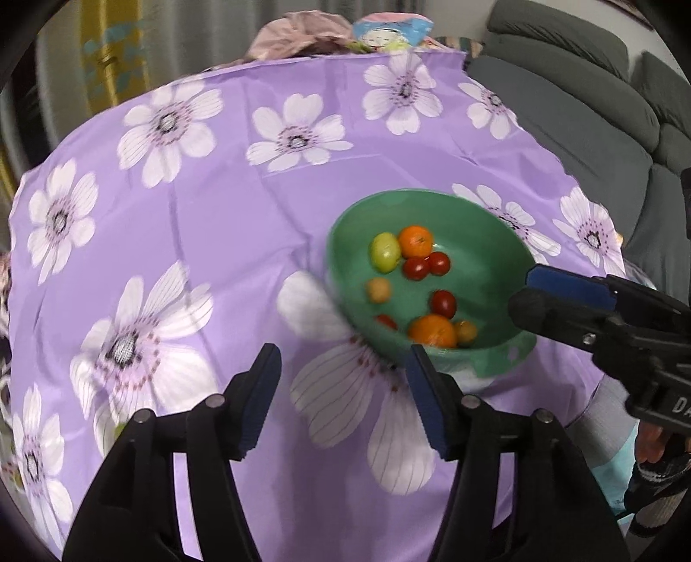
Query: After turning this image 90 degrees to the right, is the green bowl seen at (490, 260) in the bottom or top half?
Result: bottom
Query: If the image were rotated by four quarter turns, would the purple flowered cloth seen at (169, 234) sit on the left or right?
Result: left
